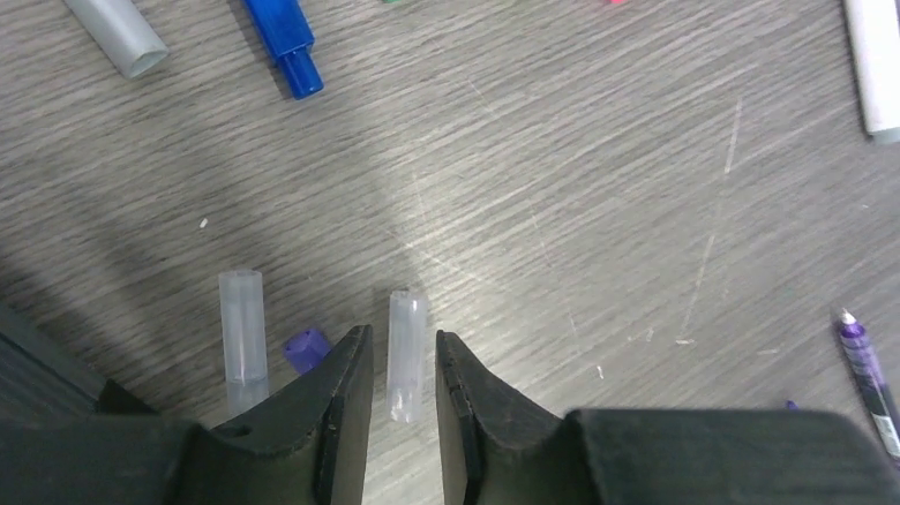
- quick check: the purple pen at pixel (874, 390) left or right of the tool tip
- right
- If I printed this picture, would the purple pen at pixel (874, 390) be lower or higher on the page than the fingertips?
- Lower.
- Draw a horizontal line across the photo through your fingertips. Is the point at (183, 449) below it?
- Yes.
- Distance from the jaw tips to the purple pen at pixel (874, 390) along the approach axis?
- Approx. 0.025 m.
